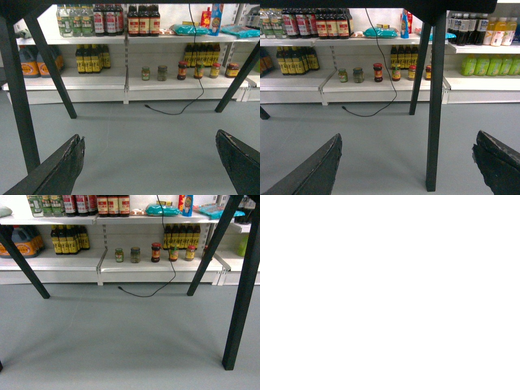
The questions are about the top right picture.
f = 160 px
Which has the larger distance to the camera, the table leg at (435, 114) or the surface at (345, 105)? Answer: the surface at (345, 105)
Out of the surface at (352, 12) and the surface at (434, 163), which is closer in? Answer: the surface at (434, 163)
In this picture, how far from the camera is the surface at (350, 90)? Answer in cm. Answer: 123 centimeters
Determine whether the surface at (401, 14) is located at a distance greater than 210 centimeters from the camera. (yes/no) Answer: no
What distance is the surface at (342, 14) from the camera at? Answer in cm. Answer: 108 centimeters
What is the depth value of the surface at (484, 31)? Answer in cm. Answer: 119 centimeters
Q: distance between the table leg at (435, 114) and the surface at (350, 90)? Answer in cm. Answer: 78 centimeters
